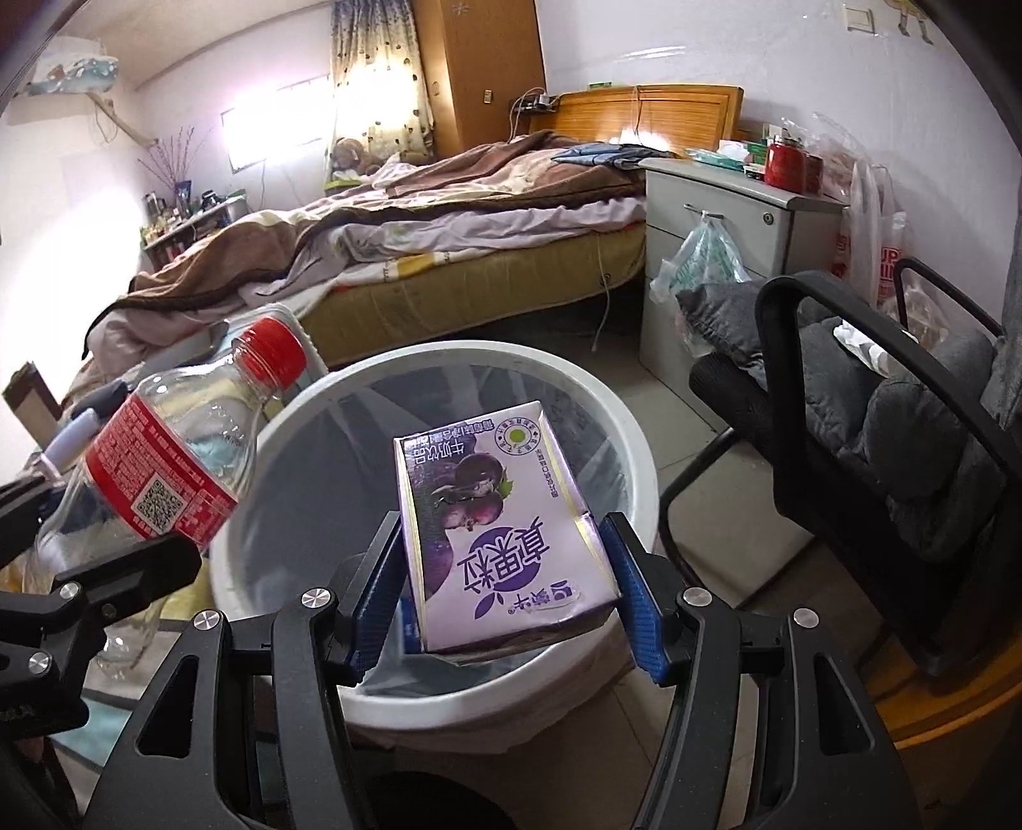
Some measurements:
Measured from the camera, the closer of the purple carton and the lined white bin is the purple carton.
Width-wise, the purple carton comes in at 4.9 cm.
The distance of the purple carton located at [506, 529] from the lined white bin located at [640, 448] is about 10.5 cm.
